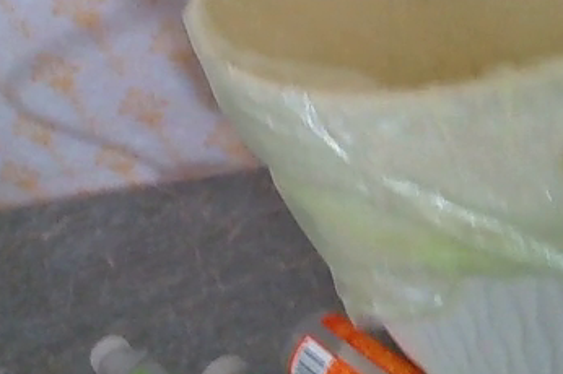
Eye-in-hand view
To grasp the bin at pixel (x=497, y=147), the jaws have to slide right.
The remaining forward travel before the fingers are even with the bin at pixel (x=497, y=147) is 3.7in.
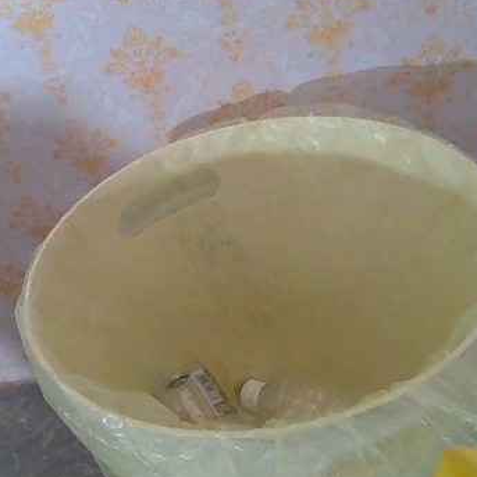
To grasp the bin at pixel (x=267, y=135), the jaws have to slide right.
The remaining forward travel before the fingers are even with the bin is 13.1in.
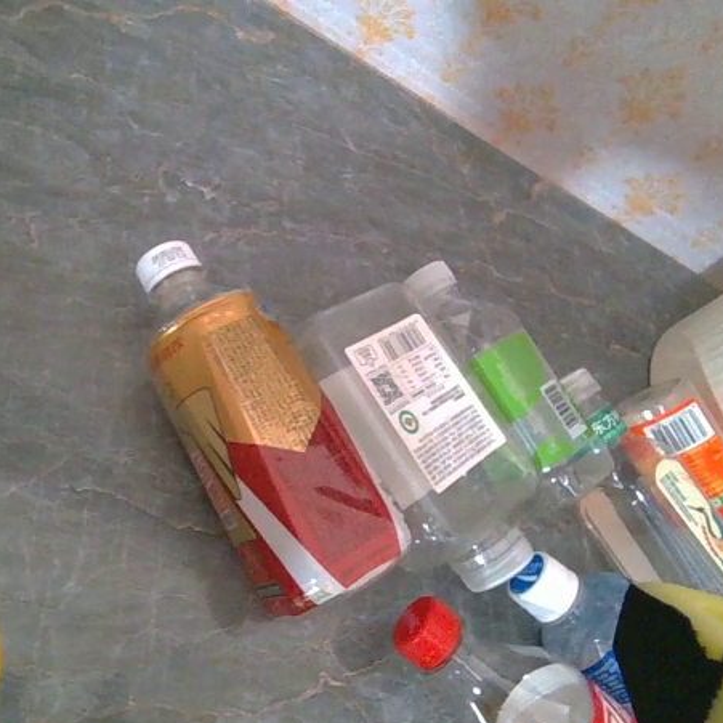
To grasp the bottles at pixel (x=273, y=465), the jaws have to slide left.
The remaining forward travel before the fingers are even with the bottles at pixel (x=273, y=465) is 6.0in.
